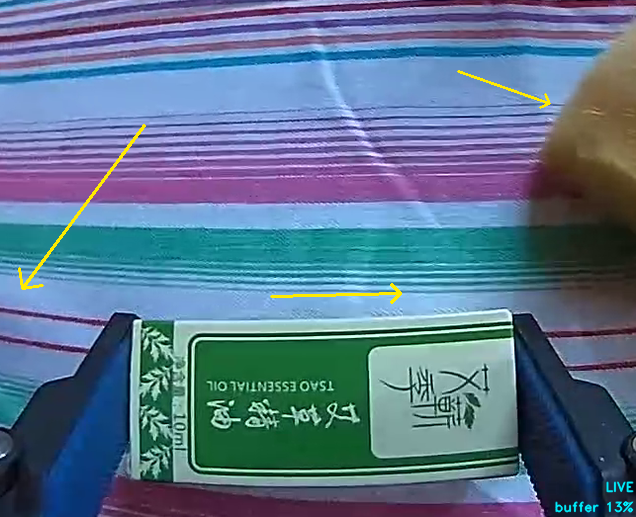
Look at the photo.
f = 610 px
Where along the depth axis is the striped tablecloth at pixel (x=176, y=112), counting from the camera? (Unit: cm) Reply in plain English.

I'd estimate 15.5 centimetres.

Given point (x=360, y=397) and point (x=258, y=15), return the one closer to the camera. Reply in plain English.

Going with point (x=360, y=397).

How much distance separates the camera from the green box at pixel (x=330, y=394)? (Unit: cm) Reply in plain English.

Roughly 10.3 centimetres.

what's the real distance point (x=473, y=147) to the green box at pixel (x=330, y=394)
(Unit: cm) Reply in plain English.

Best guess: 7.0 centimetres.

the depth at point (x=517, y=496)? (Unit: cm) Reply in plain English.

The depth is 12.1 centimetres.

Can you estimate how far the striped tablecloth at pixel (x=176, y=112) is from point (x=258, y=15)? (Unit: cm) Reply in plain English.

3.5 centimetres or so.

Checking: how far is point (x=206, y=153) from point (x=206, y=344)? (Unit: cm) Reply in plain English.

My estimate is 6.1 centimetres.

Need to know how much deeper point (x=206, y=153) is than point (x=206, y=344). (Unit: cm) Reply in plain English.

About 4.4 centimetres further away.

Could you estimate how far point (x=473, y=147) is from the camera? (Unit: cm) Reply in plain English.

The camera is 13.9 centimetres from point (x=473, y=147).

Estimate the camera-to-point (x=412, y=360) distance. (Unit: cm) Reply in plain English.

Around 10.3 centimetres.

